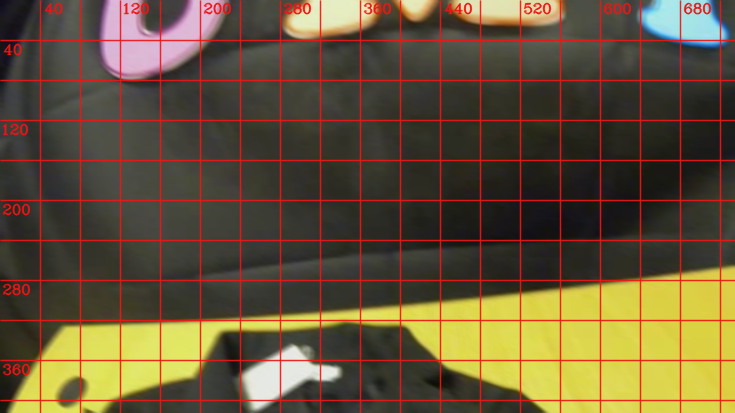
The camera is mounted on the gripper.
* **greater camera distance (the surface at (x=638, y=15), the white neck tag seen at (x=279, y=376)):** The surface at (x=638, y=15).
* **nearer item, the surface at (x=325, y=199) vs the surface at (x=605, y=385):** The surface at (x=605, y=385).
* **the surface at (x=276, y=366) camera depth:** 32.0 centimetres.
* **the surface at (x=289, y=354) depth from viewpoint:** 33.4 centimetres.
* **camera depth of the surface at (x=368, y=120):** 48.0 centimetres.
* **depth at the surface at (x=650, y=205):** 45.8 centimetres.
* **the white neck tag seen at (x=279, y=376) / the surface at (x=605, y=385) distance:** 26.7 centimetres.
